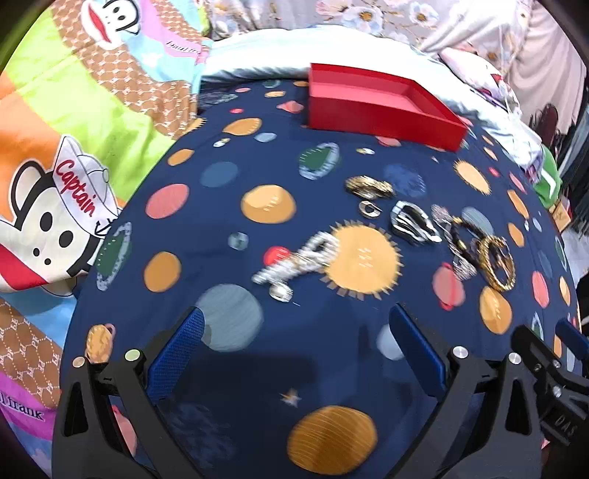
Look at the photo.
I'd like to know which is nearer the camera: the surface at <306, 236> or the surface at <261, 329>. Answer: Should be the surface at <261, 329>.
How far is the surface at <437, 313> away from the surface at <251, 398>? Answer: It's about 14.7 centimetres.
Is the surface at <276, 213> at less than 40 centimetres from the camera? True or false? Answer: True
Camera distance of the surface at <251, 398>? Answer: I'd estimate 11.3 centimetres.
